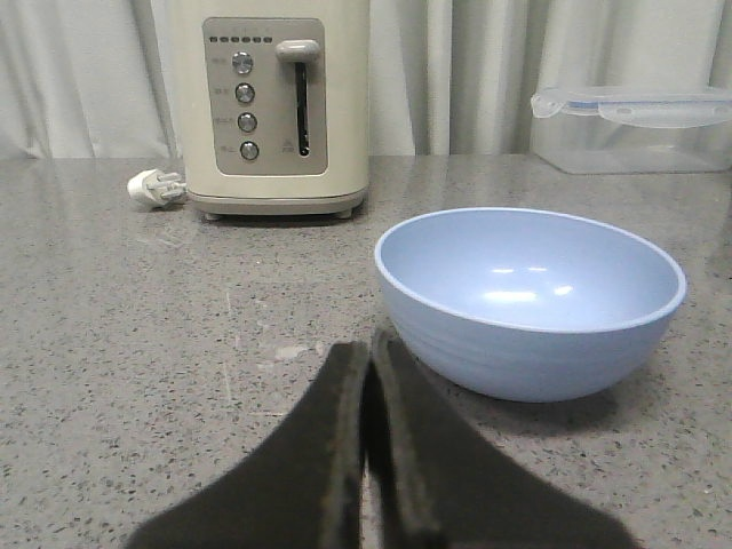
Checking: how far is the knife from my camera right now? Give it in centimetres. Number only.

not in this picture

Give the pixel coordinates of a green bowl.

green bowl not visible

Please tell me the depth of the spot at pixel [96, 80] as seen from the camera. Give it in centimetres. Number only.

63.4

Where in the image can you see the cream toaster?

[272, 105]

